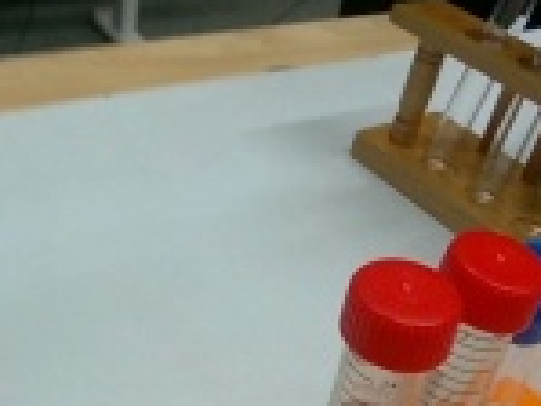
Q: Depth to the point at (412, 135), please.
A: Around 41.1 centimeters.
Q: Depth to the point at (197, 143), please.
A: Around 41.0 centimeters.
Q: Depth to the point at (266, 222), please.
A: Around 36.2 centimeters.
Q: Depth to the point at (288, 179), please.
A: Around 39.7 centimeters.
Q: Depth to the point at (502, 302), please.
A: Around 15.0 centimeters.
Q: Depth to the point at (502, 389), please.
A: Around 18.6 centimeters.
